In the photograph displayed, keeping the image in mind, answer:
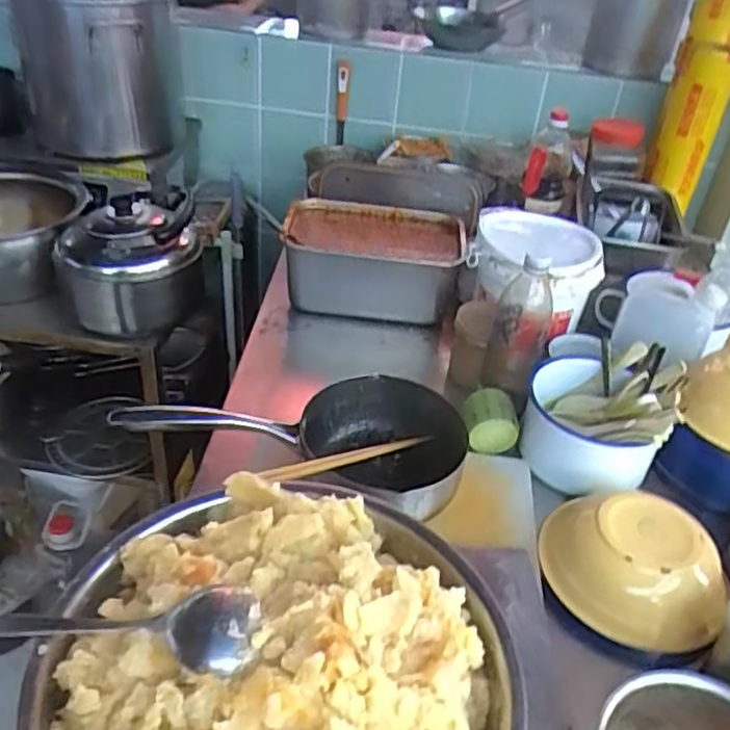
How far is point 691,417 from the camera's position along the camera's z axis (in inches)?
32.46

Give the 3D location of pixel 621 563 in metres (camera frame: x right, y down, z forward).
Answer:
(0.251, 0.194, 0.701)

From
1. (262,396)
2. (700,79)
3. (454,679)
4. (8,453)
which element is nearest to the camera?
(454,679)

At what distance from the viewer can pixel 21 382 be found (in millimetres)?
1371

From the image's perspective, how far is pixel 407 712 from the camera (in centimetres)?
44.7

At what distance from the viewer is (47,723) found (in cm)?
46.2

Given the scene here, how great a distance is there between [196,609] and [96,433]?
3.217 feet

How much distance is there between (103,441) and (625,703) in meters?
1.08

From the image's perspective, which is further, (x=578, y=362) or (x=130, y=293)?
(x=130, y=293)

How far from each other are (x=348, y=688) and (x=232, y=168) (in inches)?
45.16

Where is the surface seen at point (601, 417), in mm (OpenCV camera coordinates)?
(280, 62, 845)

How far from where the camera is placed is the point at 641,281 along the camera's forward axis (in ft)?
3.46

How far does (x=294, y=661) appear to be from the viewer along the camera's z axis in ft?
1.48

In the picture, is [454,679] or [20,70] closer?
[454,679]

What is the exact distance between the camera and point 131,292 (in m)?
1.06

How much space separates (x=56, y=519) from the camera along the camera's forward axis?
4.405 ft

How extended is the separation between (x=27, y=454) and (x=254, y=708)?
1.09 m

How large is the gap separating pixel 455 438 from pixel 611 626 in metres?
0.24

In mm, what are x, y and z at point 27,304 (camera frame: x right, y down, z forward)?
(-552, -99, 1168)

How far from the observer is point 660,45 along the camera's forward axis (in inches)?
50.95

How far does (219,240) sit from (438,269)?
0.47 meters

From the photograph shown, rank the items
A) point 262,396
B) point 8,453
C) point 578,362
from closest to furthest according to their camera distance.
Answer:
point 578,362, point 262,396, point 8,453

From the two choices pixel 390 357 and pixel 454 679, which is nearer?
pixel 454 679
